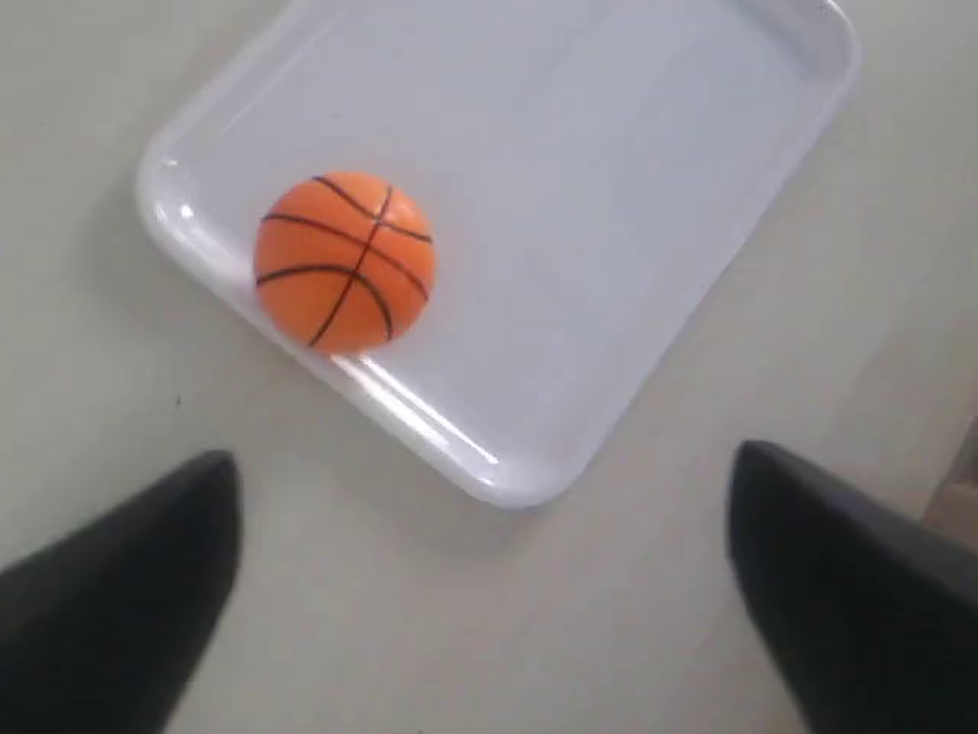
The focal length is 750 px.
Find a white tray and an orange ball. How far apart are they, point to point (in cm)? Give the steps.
White tray: pixel (642, 184), depth ≈ 30.7 cm
Orange ball: pixel (344, 262), depth ≈ 23.4 cm
Gap across the image ≈ 11.5 cm
Depth gap = 30.7 − 23.4 = 7.3 cm
Straight-line distance = √(gap across the image² + depth gap²) = √(11.5² + 7.3²) = 13.6 cm
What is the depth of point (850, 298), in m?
0.31
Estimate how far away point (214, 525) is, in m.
0.11
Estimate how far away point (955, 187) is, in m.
0.33
